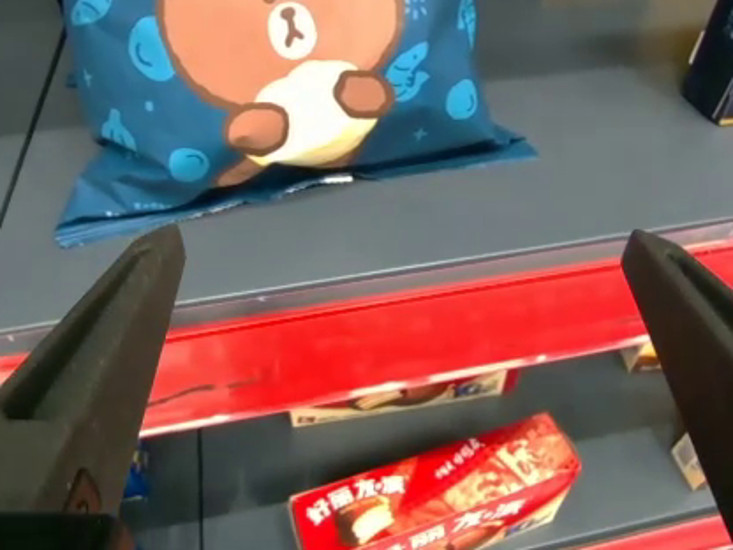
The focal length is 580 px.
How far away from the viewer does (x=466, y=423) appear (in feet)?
2.209

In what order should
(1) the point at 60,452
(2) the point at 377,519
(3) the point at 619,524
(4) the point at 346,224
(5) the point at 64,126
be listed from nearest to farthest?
(1) the point at 60,452, (4) the point at 346,224, (5) the point at 64,126, (2) the point at 377,519, (3) the point at 619,524

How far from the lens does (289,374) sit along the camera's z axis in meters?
0.233

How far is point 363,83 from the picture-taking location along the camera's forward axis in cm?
23.6

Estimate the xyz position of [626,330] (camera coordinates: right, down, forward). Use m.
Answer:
(0.116, 0.025, 0.259)

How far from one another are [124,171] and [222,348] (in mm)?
85

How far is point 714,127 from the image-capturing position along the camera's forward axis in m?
0.309

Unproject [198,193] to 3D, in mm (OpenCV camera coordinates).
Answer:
(-72, -35, 246)

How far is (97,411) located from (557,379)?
27.52 inches

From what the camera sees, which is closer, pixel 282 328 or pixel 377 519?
pixel 282 328

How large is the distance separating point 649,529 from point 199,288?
0.589 m

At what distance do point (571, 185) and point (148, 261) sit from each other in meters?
0.217

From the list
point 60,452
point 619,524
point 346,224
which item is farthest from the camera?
point 619,524

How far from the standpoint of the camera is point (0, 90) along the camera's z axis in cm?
33.1

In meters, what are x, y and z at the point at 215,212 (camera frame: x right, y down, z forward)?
(-0.068, -0.028, 0.259)

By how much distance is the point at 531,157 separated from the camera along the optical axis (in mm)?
289

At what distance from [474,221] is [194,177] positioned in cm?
12.0

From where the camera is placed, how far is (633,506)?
62.4 cm

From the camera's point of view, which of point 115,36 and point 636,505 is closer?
point 115,36

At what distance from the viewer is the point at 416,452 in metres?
0.645

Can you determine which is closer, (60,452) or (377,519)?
(60,452)

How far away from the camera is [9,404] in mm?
78

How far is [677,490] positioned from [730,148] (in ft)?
1.583
